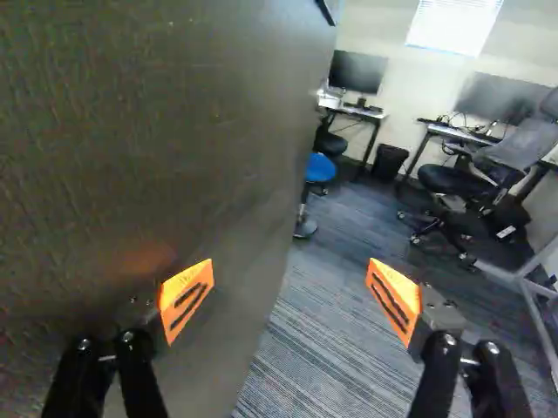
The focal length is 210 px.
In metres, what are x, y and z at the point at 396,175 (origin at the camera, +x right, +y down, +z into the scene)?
(1.433, -0.559, 2.712)

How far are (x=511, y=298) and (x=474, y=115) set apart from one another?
1809mm

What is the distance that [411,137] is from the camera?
2547 mm

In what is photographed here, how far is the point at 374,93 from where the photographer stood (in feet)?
8.019

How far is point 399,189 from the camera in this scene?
255.5cm

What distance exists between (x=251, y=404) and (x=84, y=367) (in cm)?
93.4

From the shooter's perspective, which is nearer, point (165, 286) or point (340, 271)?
point (165, 286)

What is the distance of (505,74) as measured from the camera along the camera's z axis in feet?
6.217

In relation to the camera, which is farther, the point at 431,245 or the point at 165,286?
the point at 431,245

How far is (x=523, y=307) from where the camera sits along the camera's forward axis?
4.302ft

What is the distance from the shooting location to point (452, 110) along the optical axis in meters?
2.217

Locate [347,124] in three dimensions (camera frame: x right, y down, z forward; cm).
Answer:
(83.8, -129.1, 286.7)

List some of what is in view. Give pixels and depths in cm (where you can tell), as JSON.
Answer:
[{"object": "round blue seat", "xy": [320, 168], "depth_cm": 128.4}, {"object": "broad dark flat door", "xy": [157, 131]}, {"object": "grey-backed office chair", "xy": [523, 144], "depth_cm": 134.8}]

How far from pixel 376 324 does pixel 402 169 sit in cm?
230.8

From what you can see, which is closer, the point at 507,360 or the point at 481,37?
the point at 507,360

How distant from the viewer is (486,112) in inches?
80.07

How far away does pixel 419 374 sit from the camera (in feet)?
3.057

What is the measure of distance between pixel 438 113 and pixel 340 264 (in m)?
2.196
